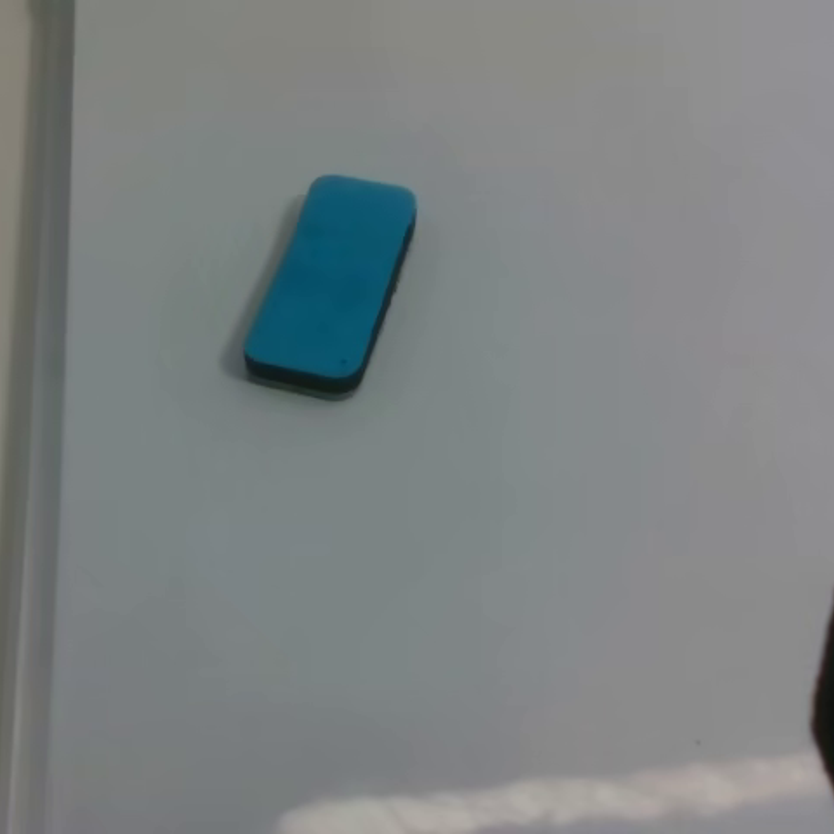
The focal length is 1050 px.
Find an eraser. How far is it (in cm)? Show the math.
Location: (332, 285)
Opposite edges: (277, 264), (388, 304)
Span in pixels = sqrt((388 - 277)**2 + (304 - 264)**2) = 118 px
True span ~ 4.7 cm
Distance from the camera = focal length * true span / span in pixels = 1050 * 4.7 / 118 = 41.8 cm
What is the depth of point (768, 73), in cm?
49.9
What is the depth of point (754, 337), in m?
0.408
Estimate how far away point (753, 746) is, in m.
0.314
